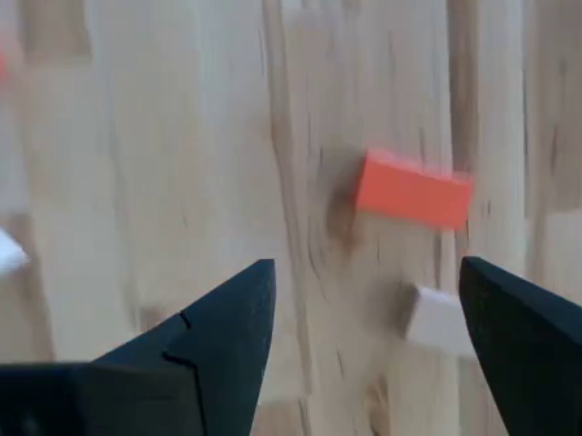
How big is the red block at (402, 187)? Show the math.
Actual span ≈ 6.2 cm
Edges: (360, 177), (469, 203)
Apparent span = √((469 − 360)² + (203 − 177)²) = 112 px
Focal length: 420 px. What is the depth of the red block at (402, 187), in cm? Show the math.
Distance from the camera = focal length × actual span / apparent span = 420 × 6.2 / 112 = 23.2 cm
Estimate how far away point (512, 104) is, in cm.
24.1
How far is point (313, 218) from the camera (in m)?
0.231
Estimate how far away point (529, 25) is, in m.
0.237
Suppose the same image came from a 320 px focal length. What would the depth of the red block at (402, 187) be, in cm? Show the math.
Distance from the camera = focal length × actual span / apparent span = 320 × 6.2 / 112 = 17.7 cm
